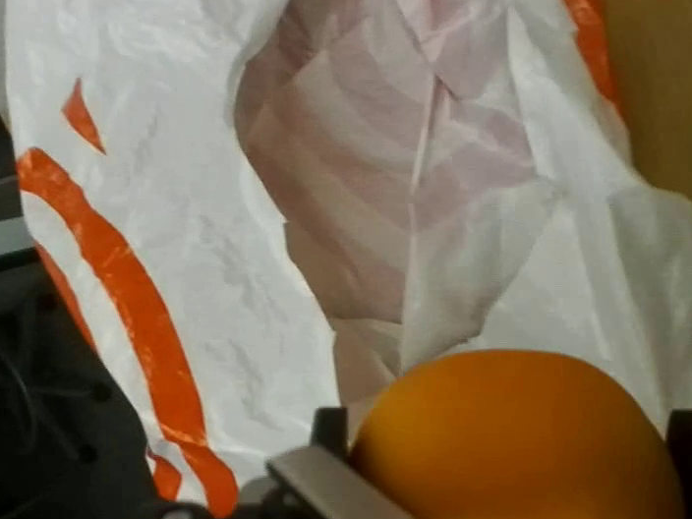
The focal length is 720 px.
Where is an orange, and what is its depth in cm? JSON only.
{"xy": [511, 446], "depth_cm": 12.8}
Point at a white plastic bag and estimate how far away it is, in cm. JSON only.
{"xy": [340, 198], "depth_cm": 39.1}
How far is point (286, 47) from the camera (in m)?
0.37
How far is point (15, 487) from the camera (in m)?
2.96
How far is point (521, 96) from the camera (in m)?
0.26
